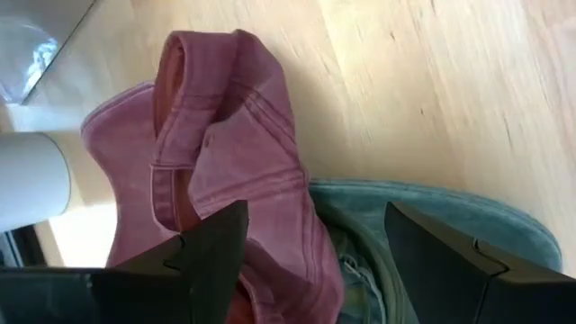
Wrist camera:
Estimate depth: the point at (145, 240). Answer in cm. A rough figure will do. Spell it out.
twenty-four centimetres

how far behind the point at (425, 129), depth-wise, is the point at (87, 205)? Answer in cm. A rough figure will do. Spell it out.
twelve centimetres

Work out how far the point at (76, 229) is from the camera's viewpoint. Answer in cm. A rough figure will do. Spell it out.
thirty-one centimetres

